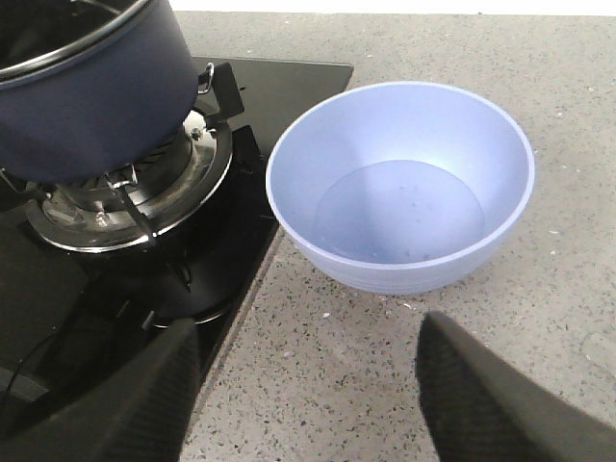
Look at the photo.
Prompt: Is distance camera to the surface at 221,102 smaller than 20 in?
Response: Yes.

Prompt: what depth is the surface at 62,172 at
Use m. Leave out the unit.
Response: 0.304

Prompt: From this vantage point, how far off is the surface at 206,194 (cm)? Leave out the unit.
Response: 36.4

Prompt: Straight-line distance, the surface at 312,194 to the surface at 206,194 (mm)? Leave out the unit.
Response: 92

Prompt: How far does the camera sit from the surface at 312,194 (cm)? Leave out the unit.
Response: 32.3

